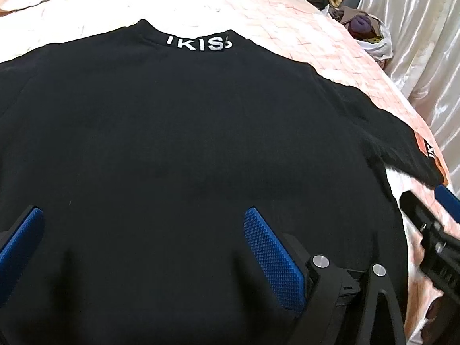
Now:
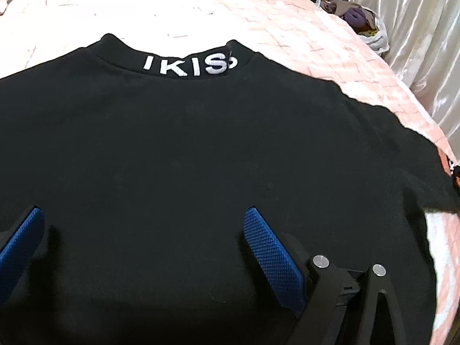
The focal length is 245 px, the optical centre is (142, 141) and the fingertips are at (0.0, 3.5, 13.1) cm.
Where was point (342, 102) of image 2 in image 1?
[315, 80]
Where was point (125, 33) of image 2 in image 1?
[154, 20]
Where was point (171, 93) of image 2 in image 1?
[184, 59]
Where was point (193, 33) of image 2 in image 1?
[202, 25]
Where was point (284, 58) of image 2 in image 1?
[272, 46]
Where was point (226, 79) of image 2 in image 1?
[223, 55]
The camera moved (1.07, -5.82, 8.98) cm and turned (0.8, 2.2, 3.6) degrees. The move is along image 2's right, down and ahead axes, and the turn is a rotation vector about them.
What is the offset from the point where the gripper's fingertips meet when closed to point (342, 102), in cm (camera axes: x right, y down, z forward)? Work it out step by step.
In image 1: (315, 80)
Lens distortion: too large to triangulate
Depth by eye ~ 18.8 cm
Right of the camera ~ 20.7 cm
Down from the camera ~ -4.1 cm
From the fingertips = (right, down, depth) - fingertips = (20.7, -4.1, 18.8) - (0.0, 3.5, 13.1) = (20.7, -7.6, 5.7) cm
Between the fingers? no
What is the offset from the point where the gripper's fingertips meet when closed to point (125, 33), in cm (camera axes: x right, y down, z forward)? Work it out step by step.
In image 1: (154, 20)
Lens distortion: too large to triangulate
Depth by eye ~ 26.4 cm
Right of the camera ~ -2.0 cm
Down from the camera ~ -12.5 cm
From the fingertips = (right, down, depth) - fingertips = (-2.0, -12.5, 26.4) - (0.0, 3.5, 13.1) = (-2.0, -16.0, 13.3) cm
Between the fingers? no
